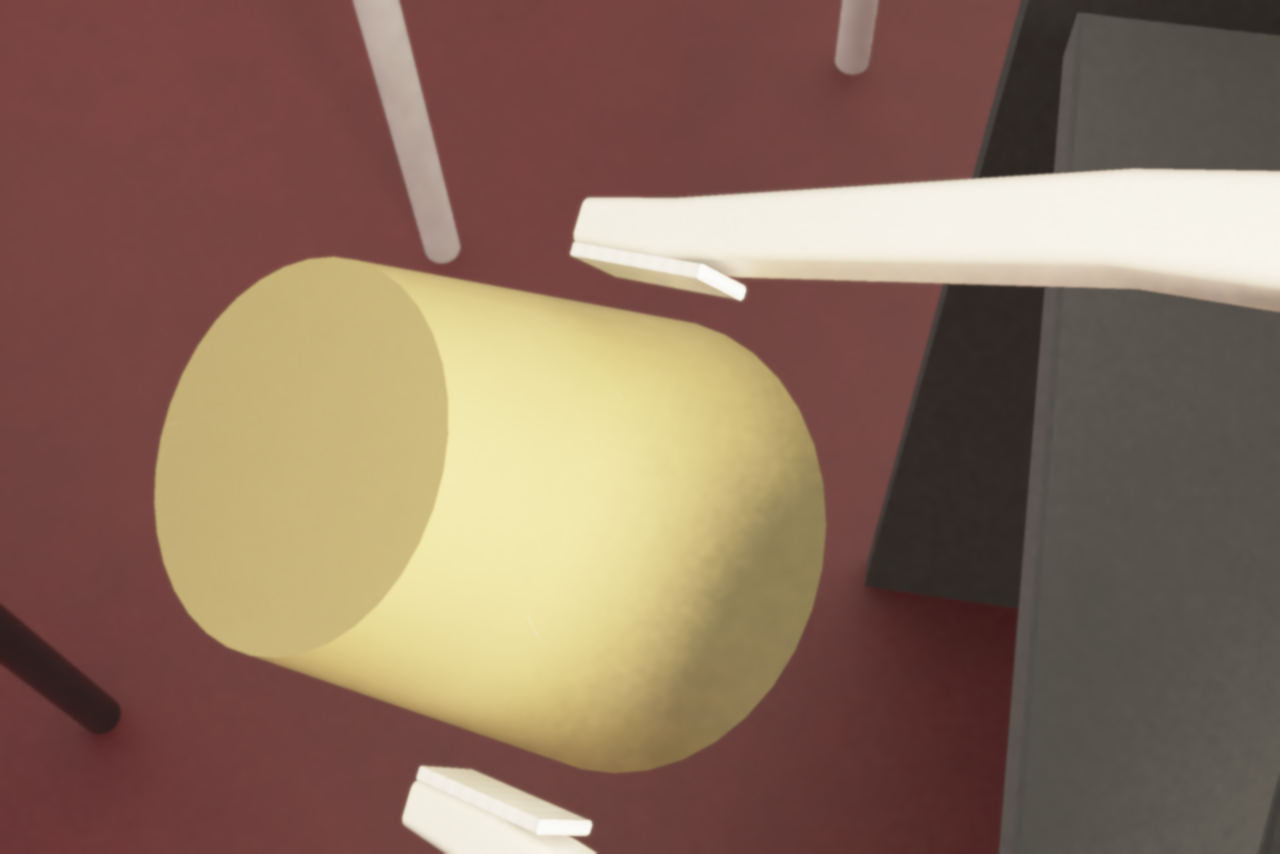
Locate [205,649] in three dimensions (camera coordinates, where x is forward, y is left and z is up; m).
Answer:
(1.251, 0.316, -0.162)

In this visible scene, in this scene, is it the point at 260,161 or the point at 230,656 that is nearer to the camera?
the point at 230,656

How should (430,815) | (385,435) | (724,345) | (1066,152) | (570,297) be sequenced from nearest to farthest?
(385,435) < (430,815) < (724,345) < (1066,152) < (570,297)

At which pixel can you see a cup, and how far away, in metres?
[494,508], 0.218 metres

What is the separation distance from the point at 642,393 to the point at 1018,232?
0.199 feet

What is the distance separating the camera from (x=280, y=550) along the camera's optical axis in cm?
22.4

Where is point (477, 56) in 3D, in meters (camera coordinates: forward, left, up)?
(1.456, 0.138, 0.314)

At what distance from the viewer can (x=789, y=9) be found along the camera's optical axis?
57.75 inches

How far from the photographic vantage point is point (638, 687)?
250 mm

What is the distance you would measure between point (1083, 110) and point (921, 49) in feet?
3.04

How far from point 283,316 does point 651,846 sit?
1000 millimetres

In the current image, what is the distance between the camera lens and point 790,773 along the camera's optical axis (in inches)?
47.30

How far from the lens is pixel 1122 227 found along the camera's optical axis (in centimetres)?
20.1

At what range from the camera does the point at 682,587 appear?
0.803 ft

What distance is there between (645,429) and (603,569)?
2.1 centimetres

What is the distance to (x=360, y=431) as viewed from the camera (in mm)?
221

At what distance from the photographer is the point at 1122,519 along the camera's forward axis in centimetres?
49.4

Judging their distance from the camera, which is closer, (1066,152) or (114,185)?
(1066,152)
